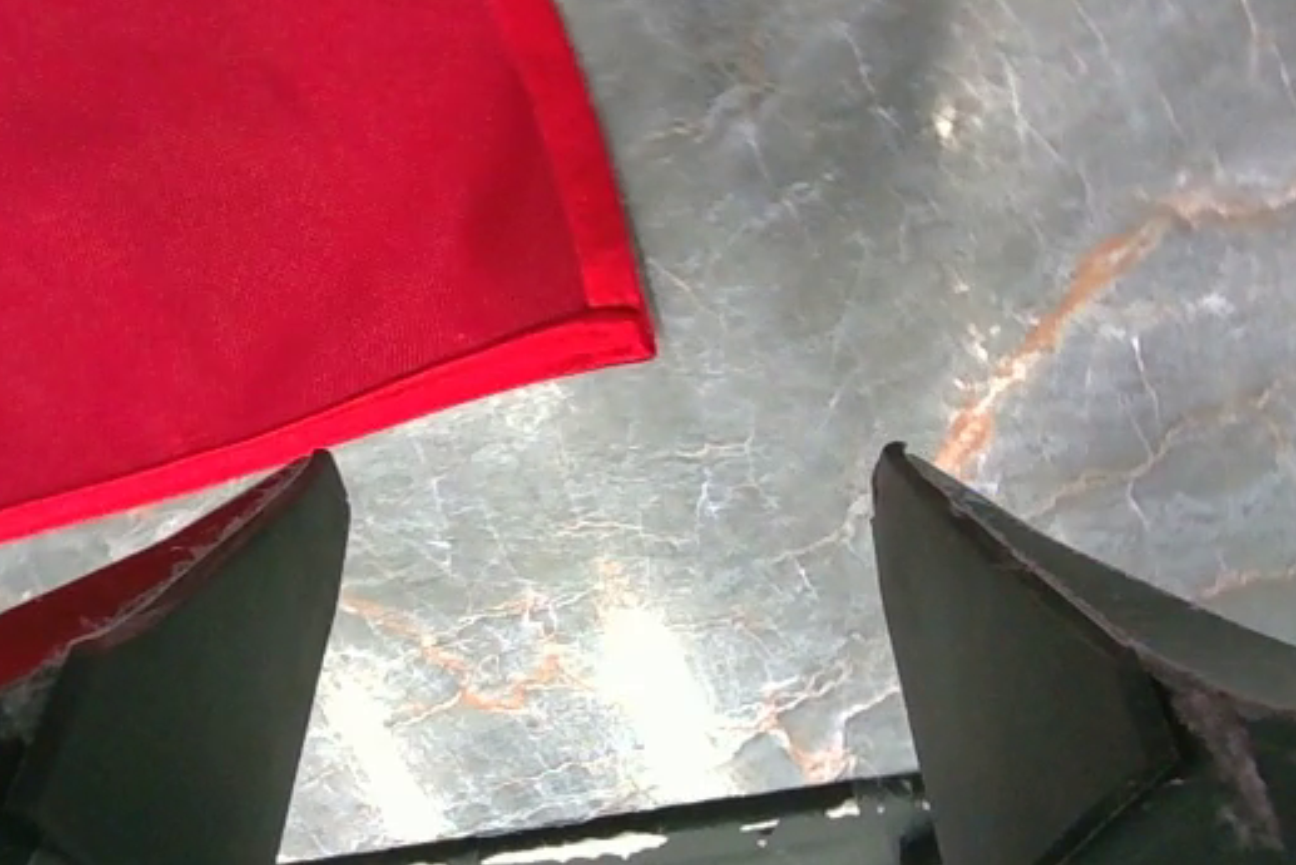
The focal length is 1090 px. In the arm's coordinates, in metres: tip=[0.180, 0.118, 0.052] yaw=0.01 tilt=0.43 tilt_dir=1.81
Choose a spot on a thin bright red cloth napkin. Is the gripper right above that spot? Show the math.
Thin bright red cloth napkin: pixel (88, 184)
Going straight down, the gripper lands at: (636, 343)
Error right in the image ≈ -0.097 m
Error up in the image ≈ 0.025 m
Image right, in the arm's axes = (cos(yaw), sin(yaw)) = (cos(0.01), sin(0.01)) = (1.000, 0.010)
Image up, in the arm's axes = (-sin(yaw), cos(yaw)) = (-0.010, 1.000)
Move = error right · image right + error up · image up = -0.097 · (1.000, 0.010) + 0.025 · (-0.010, 1.000) = (-0.097, 0.024) m
Goal = tip + move = (0.180, 0.118) + (-0.097, 0.024) = (0.083, 0.142) m
Length of the move = √((-0.097)² + 0.024²) = 0.100 m
Lined up (within 0.02 m)? 0.100 ≥ 0.02, so no
